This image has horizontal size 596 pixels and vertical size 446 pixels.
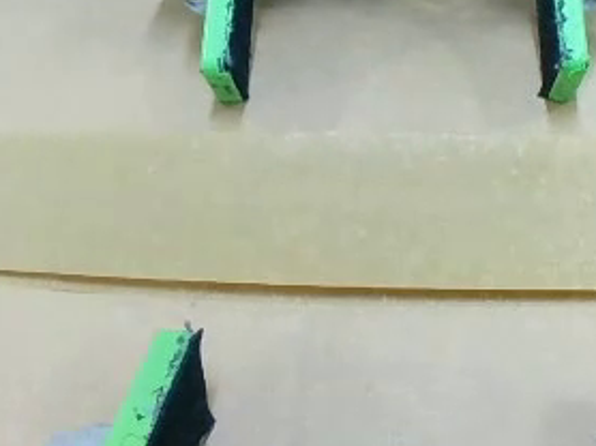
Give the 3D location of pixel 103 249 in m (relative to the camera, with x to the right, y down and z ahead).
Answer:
(-0.046, 0.007, 0.180)

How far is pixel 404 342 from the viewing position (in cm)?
15.7

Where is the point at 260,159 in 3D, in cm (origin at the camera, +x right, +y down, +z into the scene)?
(-0.9, -1.5, 19.2)

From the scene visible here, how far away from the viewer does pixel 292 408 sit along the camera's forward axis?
0.150m

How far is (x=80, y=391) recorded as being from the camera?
0.157 m

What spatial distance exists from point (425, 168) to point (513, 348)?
5.2cm

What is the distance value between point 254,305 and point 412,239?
0.125 ft

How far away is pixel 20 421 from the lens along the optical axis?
15.4cm

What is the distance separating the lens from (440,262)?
0.167m

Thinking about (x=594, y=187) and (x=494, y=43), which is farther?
(x=494, y=43)

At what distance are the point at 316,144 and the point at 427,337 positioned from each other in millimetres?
60

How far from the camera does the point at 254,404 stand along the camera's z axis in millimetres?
151

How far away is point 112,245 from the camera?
18.0 cm

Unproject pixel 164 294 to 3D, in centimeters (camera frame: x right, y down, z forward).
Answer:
(-3.0, 1.6, 17.0)

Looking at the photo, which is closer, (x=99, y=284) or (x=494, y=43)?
(x=99, y=284)

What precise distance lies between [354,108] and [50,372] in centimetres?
10.0

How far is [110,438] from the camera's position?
114 millimetres

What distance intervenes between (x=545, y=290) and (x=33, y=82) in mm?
155

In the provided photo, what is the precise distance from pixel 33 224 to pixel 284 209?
0.063 m

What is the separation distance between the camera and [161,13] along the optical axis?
0.765 ft

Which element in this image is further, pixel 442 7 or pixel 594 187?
pixel 442 7
